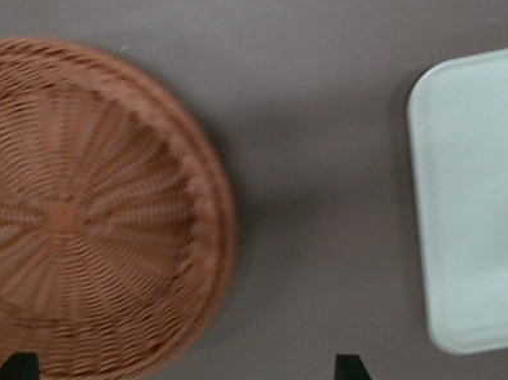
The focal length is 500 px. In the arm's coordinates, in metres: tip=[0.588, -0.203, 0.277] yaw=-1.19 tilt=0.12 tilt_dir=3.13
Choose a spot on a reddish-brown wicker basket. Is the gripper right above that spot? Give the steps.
Reddish-brown wicker basket: pixel (51, 200)
Going straight down, the gripper lands at: (223, 190)
Error right in the image ≈ -0.151 m
Error up in the image ≈ -0.021 m
Image right, in the arm's axes = (cos(yaw), sin(yaw)) = (cos(-1.19), sin(-1.19)) = (0.372, -0.928)
Image up, in the arm's axes = (-sin(yaw), cos(yaw)) = (0.928, 0.372)
Move = error right × image right + error up × image up = -0.151 × (0.372, -0.928) + (-0.021) × (0.928, 0.372) = (-0.076, 0.132) m
New position = tip + move = (0.588, -0.203) + (-0.076, 0.132) = (0.512, -0.071) m
Distance to move = √((-0.076)² + 0.132²) = 0.152 m
Lined up (within 0.02 m)? 0.152 ≥ 0.02, so no
